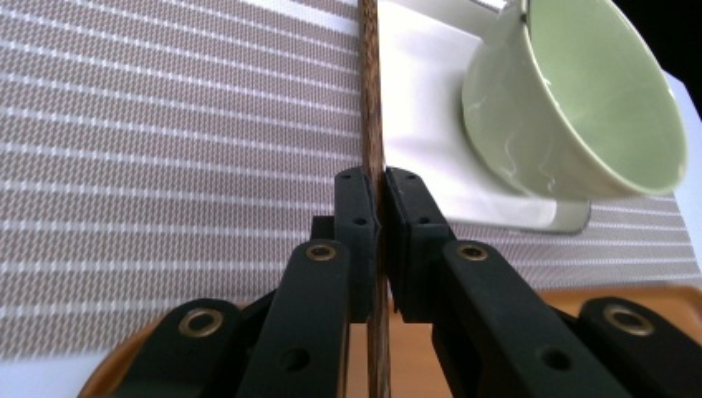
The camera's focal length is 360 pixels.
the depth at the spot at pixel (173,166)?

0.131 m

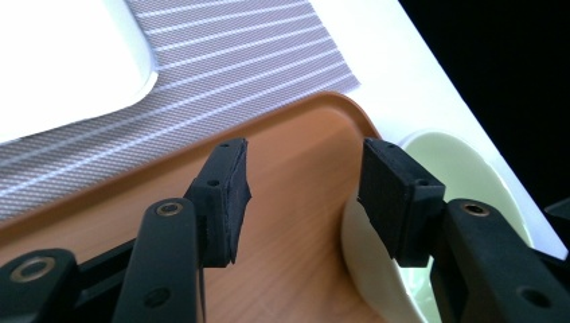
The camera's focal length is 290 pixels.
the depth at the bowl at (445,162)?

0.193 m

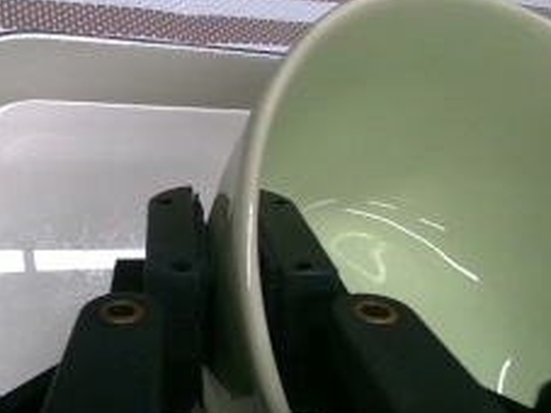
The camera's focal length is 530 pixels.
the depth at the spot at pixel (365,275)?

0.149 m

